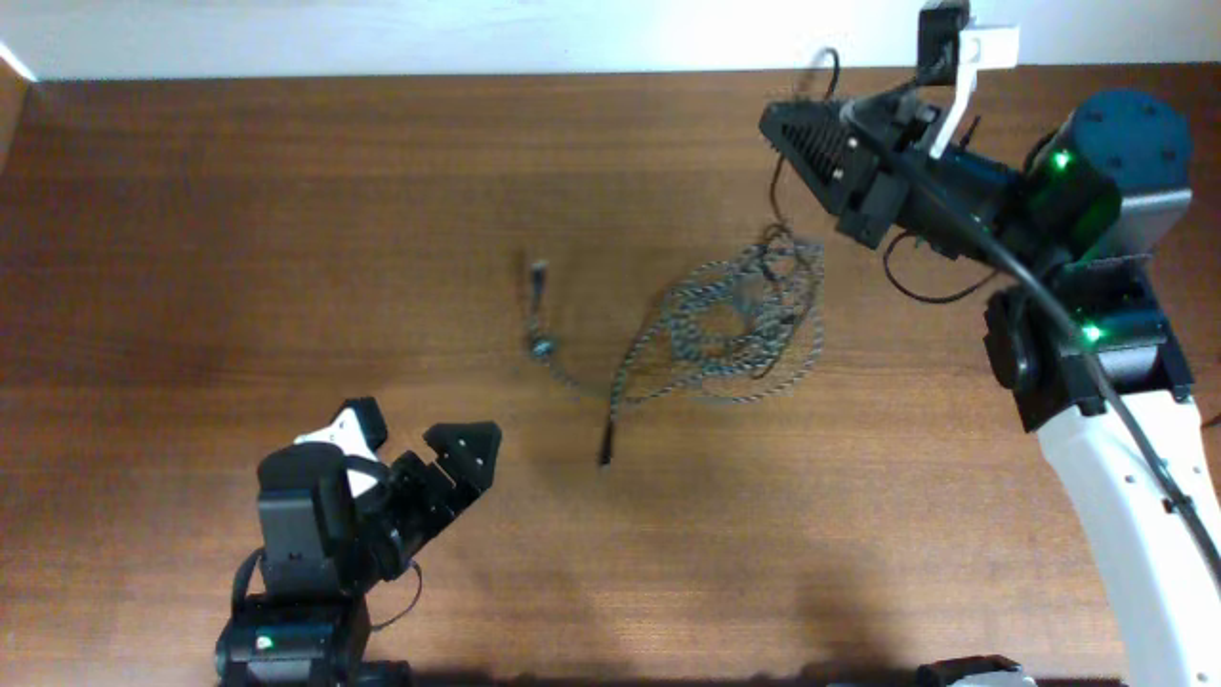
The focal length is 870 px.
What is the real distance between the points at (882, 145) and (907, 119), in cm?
2.7
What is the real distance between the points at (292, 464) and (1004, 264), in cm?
46.9
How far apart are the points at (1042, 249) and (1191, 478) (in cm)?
14.2
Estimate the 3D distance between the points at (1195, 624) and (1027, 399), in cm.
13.7
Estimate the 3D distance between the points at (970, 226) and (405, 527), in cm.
44.9
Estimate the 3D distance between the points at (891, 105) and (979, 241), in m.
0.098
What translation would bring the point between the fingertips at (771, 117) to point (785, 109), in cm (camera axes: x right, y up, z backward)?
0.6, 0.1, 1.4
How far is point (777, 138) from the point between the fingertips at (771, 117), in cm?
1.7
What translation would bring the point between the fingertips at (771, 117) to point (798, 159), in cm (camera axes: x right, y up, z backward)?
1.5, -2.9, 1.1
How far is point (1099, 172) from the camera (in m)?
0.421
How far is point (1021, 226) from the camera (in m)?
0.496
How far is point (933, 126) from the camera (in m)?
0.525
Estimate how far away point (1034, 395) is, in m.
0.483
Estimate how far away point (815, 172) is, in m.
0.542
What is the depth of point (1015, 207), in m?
0.497
